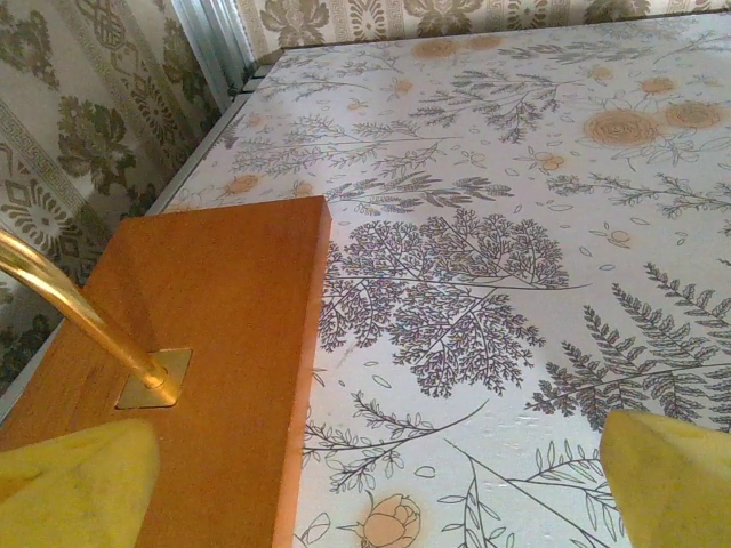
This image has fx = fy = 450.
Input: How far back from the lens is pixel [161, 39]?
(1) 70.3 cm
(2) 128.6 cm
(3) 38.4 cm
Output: 3
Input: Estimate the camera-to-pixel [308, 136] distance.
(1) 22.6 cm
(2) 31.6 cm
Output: 2
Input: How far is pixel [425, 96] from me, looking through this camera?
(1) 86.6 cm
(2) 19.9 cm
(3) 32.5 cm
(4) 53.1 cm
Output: 3
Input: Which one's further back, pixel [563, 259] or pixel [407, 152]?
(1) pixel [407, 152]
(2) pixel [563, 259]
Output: 1
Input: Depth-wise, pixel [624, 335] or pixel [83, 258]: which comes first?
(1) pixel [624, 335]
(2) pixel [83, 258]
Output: 1
